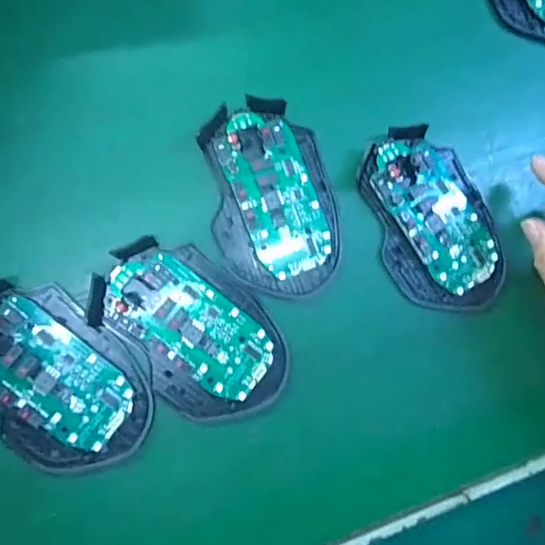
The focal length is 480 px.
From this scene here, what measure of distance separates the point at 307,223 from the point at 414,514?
0.598 feet

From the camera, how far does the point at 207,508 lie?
0.297m

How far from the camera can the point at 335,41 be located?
353 millimetres

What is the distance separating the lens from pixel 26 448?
261mm

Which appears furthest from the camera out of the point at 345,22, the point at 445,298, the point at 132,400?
the point at 345,22

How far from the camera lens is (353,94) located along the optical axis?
366 mm

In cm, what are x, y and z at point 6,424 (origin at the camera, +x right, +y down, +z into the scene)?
(-14.0, 7.9, 25.9)

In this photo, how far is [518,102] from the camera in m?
0.327

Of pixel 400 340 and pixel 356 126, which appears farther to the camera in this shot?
pixel 356 126

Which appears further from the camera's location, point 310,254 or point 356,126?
point 356,126

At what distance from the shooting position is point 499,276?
29.7 cm

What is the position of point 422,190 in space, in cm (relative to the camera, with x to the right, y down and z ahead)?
(9.0, -5.0, 28.5)

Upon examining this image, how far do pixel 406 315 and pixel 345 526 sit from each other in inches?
5.13

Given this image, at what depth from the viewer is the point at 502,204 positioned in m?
0.309

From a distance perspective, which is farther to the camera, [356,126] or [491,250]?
[356,126]

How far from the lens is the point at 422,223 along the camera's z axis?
286 mm

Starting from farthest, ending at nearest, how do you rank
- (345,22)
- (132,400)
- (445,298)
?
(345,22)
(445,298)
(132,400)

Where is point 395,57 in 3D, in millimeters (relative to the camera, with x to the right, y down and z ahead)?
(92, -162, 351)

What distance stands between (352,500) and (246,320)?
129mm

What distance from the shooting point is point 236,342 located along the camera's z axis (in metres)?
0.273

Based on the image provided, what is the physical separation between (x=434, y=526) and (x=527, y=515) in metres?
0.056

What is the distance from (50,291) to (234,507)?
167 millimetres

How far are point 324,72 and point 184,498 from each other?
0.309m
